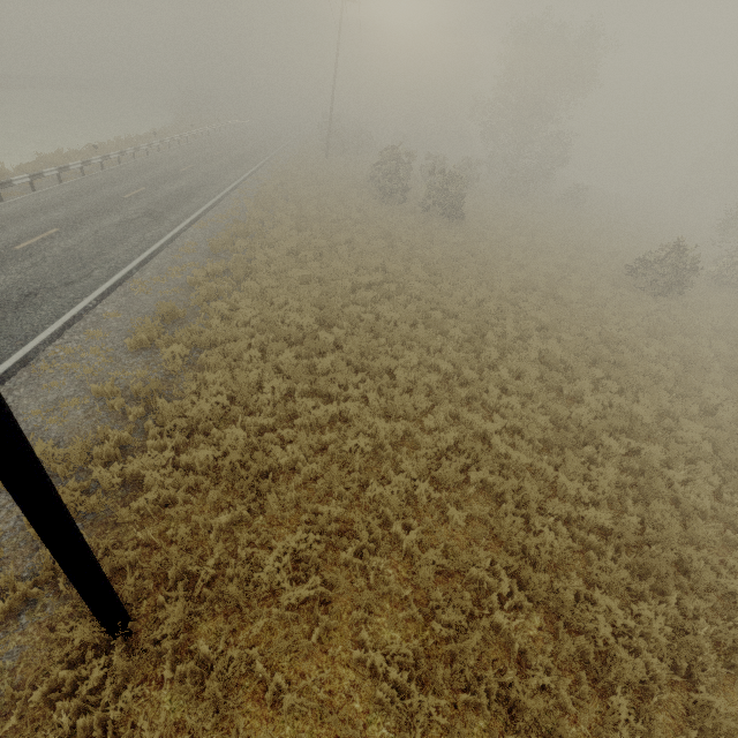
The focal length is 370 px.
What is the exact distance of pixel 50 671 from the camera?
14.8 ft

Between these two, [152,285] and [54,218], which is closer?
[152,285]

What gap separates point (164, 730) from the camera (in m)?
4.50

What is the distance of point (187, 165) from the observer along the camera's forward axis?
25797mm

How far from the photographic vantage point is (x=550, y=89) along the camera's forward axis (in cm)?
3412

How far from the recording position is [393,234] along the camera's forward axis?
2100 centimetres

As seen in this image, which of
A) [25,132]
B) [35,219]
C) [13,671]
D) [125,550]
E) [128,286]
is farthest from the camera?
[25,132]

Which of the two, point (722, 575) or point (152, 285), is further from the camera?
point (152, 285)

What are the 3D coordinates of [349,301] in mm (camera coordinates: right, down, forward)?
(-697, -2472, 13523)

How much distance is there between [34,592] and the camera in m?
5.06

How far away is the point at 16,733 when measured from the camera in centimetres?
429

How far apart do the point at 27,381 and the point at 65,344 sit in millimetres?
1482

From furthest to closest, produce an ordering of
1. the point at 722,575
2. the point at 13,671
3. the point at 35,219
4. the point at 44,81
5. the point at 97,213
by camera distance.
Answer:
1. the point at 44,81
2. the point at 97,213
3. the point at 35,219
4. the point at 722,575
5. the point at 13,671

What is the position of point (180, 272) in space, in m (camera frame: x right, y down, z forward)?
(-6.95, -3.55, 13.59)

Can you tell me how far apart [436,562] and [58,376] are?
364 inches

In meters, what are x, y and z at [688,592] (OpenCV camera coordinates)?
(5.98, 4.17, 6.89)

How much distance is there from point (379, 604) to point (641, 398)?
32.4 feet

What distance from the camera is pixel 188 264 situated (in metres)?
14.2

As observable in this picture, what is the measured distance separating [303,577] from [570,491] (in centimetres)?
569

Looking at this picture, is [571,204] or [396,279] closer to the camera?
[396,279]
